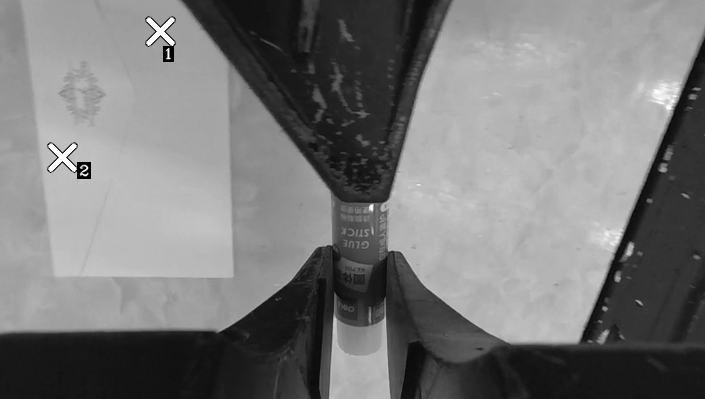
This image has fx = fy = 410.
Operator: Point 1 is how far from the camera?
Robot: about 232 mm
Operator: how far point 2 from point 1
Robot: about 94 mm
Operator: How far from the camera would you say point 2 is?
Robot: about 242 mm
